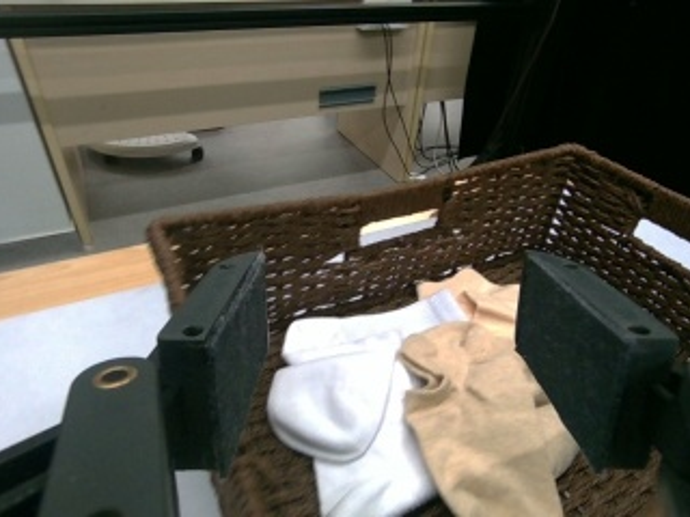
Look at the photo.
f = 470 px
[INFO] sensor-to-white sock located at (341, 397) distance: 31 centimetres
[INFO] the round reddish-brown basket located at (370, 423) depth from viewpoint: not found
